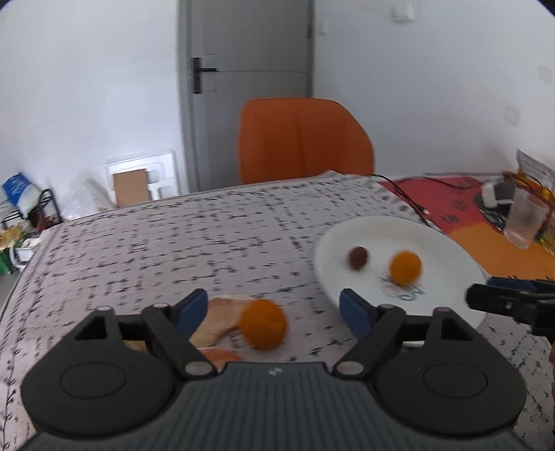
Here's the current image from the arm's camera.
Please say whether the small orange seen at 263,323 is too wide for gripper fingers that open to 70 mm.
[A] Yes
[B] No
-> B
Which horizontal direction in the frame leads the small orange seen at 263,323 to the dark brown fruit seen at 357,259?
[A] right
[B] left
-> A
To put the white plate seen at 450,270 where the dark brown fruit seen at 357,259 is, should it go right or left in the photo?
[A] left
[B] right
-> A
